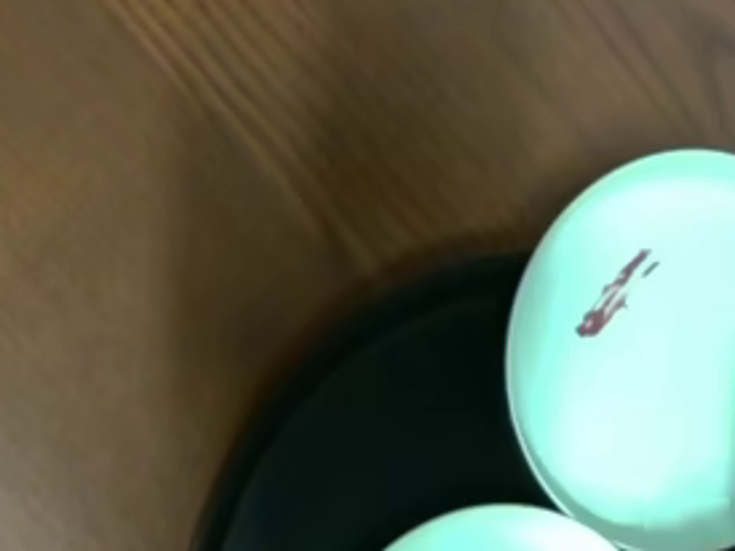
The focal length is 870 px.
What's the depth to the surface at [477, 207]?
Answer: Approx. 42.3 cm
Next, the distance between the surface at [477, 207] and the surface at [244, 362].
Answer: Approx. 13.8 cm
I need to know which is nearer the camera, the surface at [244, 362] or the surface at [725, 78].
Answer: The surface at [244, 362]
How much distance separates the camera from the surface at [549, 378]?
Answer: Approx. 40.0 cm
Any idea how far the surface at [725, 78] is from the surface at [356, 25]?
Answer: Approx. 21.8 cm
Work out how far the surface at [616, 308] is from the camera's viewpoint.
Answer: Approx. 41.5 cm
distance from camera to the surface at [356, 25]?
Answer: Approx. 41.8 cm
Along the viewing direction, how far away is the surface at [175, 97]?
Answer: Approx. 37.7 cm
